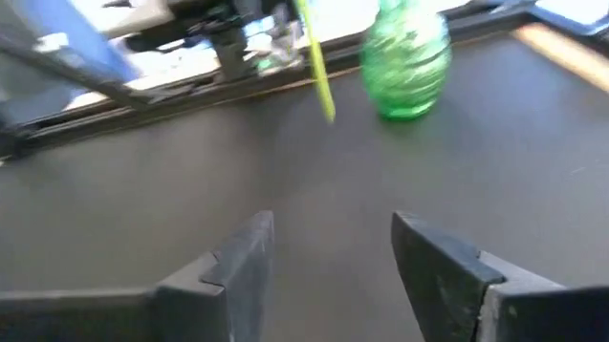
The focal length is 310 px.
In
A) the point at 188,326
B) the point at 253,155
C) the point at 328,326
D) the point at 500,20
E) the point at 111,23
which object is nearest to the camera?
the point at 188,326

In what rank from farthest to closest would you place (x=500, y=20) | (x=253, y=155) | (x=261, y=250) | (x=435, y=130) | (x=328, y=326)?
(x=500, y=20) > (x=253, y=155) > (x=435, y=130) > (x=328, y=326) > (x=261, y=250)

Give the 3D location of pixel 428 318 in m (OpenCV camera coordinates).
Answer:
(0.033, 0.039, 0.081)

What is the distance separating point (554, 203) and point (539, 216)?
0.016 meters

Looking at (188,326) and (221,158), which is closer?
(188,326)

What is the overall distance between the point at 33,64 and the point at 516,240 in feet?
1.744

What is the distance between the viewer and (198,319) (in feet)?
0.154

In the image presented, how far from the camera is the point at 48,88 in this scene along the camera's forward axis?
1803 mm

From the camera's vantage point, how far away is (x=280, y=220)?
0.239 metres

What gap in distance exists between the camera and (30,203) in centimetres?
35.0

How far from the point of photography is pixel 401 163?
251 mm

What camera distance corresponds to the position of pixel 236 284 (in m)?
0.064

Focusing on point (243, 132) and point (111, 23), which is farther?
point (111, 23)

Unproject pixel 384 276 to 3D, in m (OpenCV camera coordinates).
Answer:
(0.048, 0.063, 0.185)

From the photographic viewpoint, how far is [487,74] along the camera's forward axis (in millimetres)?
312

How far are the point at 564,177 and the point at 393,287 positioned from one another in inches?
5.52

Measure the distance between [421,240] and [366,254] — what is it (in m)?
0.121

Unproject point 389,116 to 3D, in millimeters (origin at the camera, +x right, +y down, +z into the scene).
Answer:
(80, -52, 292)

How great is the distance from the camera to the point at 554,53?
30.8 cm

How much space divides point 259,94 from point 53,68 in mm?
257

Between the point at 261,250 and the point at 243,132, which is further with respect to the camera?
the point at 243,132

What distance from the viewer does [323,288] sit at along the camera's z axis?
189mm

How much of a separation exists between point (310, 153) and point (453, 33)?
251 millimetres
